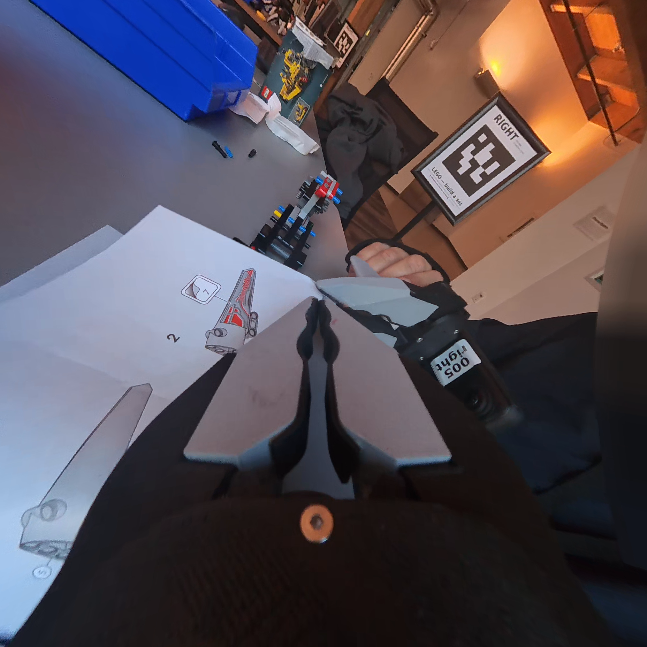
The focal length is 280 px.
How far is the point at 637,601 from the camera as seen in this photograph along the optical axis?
201 mm

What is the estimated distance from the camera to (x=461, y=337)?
257 mm

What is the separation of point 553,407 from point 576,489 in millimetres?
76

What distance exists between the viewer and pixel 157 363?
165mm

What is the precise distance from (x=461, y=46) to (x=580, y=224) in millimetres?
4332

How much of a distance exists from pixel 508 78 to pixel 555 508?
6710 millimetres

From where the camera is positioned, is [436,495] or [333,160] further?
[333,160]

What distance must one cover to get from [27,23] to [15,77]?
116 mm

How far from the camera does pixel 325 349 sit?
11.7 centimetres

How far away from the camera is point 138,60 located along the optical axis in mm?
327

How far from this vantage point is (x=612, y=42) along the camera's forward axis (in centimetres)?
412.3

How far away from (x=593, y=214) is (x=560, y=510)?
303.2 centimetres

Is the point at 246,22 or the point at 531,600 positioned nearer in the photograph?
the point at 531,600

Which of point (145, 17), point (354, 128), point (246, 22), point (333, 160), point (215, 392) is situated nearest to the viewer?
point (215, 392)

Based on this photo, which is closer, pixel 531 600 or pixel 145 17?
pixel 531 600

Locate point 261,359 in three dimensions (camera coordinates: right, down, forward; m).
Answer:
(-0.021, 0.012, 0.092)

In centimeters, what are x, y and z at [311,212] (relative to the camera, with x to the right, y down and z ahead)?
(-1.6, -14.2, 36.1)

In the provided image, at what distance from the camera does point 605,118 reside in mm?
4638

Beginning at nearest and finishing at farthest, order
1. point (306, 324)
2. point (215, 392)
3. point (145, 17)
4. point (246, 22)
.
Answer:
point (215, 392) → point (306, 324) → point (145, 17) → point (246, 22)

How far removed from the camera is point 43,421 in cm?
11.8

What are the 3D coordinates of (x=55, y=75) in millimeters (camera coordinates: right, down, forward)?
(-251, -231, 261)

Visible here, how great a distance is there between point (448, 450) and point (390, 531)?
1.01 inches

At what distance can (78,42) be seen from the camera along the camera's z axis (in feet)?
1.040
